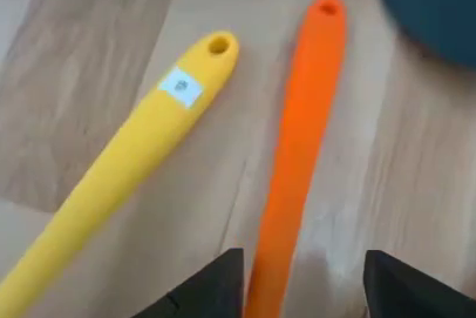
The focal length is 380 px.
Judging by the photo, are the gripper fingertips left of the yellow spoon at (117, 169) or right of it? Right
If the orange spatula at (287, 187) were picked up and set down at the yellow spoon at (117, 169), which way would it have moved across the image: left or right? Left
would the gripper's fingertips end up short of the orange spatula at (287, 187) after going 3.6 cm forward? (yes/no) No
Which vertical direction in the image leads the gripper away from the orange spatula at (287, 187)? Down
